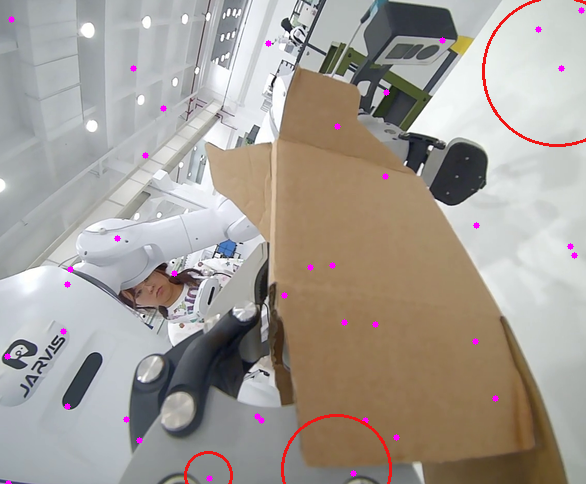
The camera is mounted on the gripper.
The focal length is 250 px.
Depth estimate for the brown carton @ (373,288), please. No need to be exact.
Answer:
8 cm
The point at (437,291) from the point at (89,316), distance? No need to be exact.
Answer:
43 cm
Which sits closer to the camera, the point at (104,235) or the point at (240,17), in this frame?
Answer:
the point at (104,235)
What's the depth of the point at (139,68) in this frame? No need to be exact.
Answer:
463 cm
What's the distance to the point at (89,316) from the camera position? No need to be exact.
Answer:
33 cm
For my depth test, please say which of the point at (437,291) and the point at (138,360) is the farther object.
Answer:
the point at (138,360)
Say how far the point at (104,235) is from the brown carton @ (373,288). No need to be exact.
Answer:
54 cm
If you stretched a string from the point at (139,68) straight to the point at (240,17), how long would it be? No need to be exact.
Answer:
287 cm
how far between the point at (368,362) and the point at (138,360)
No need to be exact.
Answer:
41 cm
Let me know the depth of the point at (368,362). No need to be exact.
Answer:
6 cm
